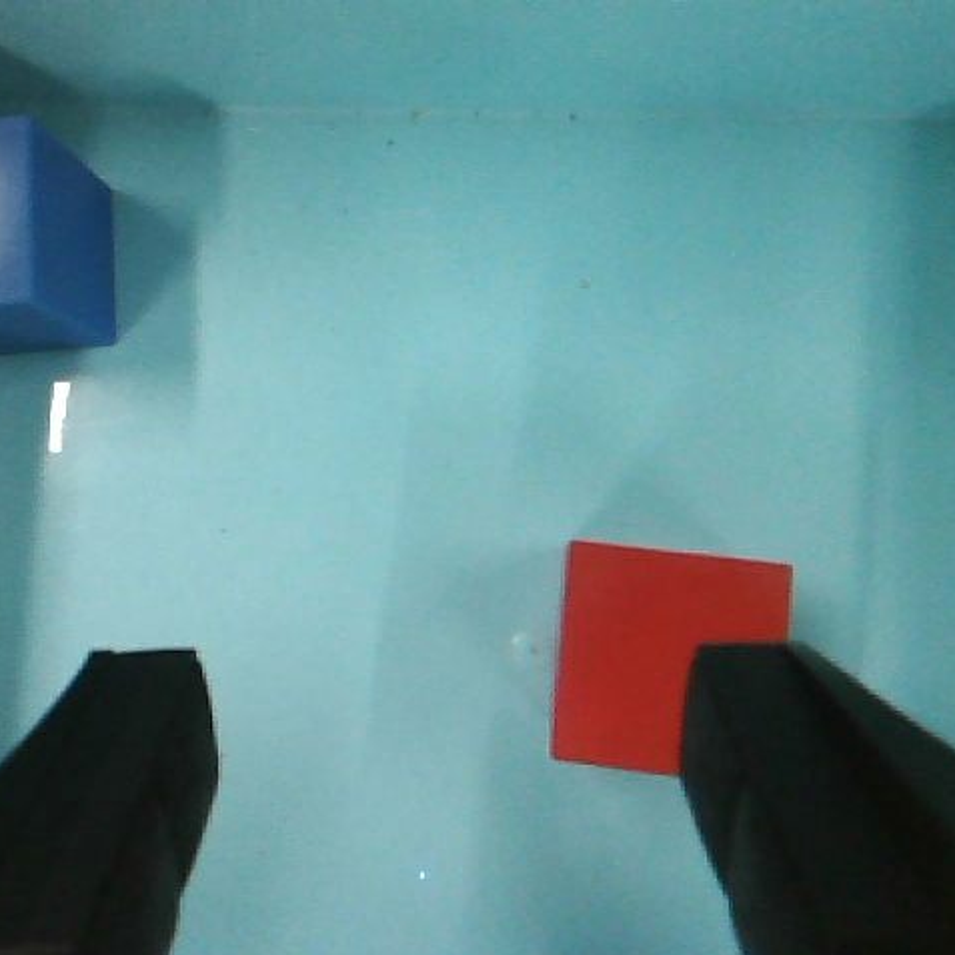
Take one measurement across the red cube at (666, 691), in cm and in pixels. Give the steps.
True size ≈ 3.6 cm
Edges: (657, 773), (682, 552)
Size in the image = √((682 - 657)² + (773 - 552)²) = 222 px
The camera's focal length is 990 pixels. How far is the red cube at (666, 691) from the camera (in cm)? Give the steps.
Distance = focal length · true size / size in the image = 990 · 3.6 / 222 = 16.1 cm
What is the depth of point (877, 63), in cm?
18.7
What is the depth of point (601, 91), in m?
0.200
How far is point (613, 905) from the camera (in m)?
0.187
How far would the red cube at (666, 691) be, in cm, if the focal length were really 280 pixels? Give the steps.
Distance = focal length · true size / size in the image = 280 · 3.6 / 222 = 4.5 cm
